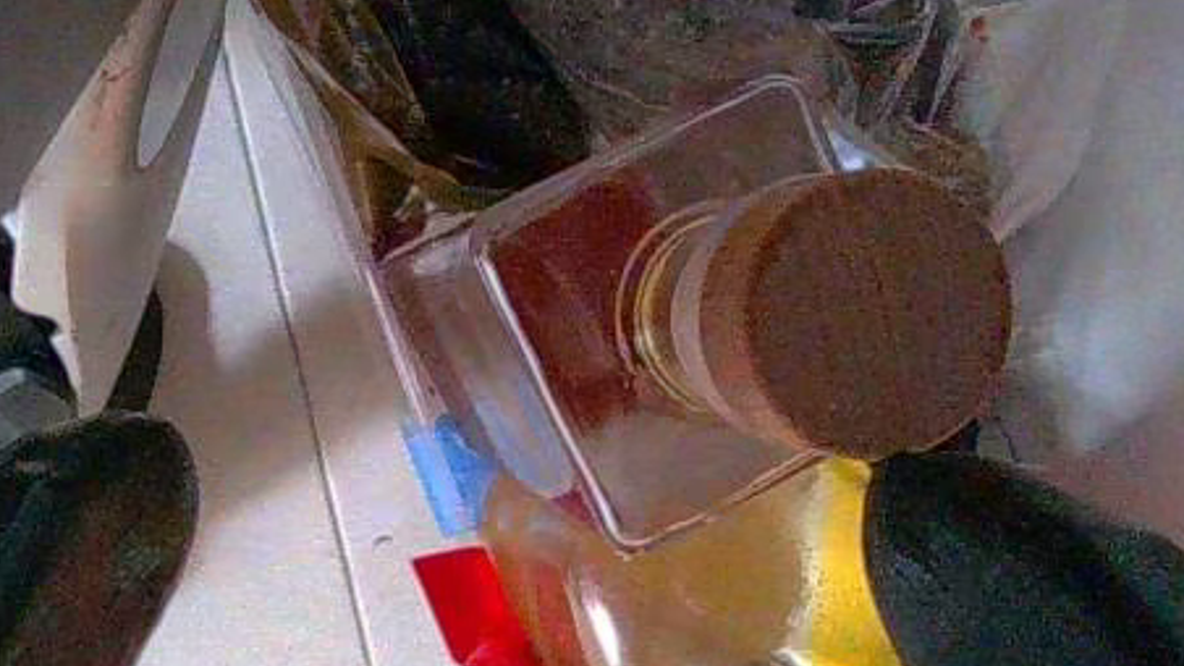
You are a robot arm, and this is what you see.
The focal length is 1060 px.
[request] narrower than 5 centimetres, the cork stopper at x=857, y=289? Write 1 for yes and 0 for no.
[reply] 1
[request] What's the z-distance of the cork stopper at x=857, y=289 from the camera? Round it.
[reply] 10 centimetres.
